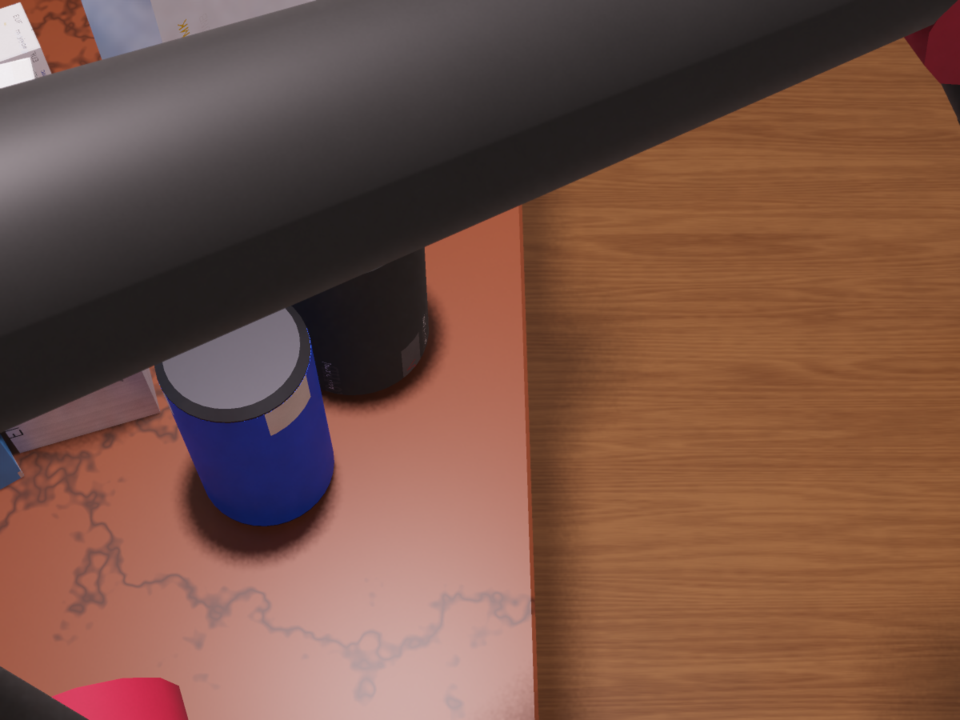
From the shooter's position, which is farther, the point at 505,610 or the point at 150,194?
the point at 505,610

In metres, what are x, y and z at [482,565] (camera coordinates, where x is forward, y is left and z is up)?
(0.636, -0.001, -0.099)

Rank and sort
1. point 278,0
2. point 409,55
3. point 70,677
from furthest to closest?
point 70,677, point 278,0, point 409,55

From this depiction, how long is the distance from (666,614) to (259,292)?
46.59 inches

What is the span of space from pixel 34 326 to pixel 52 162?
2.8cm

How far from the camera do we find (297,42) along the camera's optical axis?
0.837ft

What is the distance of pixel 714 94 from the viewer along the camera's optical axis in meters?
0.326

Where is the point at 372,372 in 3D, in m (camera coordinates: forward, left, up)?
(0.656, 0.054, -0.006)

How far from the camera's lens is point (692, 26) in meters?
0.310

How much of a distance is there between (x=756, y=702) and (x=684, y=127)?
3.612 ft

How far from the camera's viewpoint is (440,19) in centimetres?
27.2

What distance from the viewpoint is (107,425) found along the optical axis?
667 mm

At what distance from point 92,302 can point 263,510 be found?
1.348 feet

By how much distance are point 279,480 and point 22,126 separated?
390 mm

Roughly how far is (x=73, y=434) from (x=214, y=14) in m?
0.250

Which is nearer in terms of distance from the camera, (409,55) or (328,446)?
(409,55)

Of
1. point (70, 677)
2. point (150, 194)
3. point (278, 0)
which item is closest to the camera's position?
point (150, 194)

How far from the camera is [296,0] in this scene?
1.797ft

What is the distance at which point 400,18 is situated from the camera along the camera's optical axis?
0.268 m

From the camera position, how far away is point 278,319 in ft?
1.839

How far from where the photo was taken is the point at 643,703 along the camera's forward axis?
1.328 m

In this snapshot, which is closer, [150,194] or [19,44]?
[150,194]

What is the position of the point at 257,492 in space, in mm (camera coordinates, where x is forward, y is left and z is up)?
(604, 102, -61)
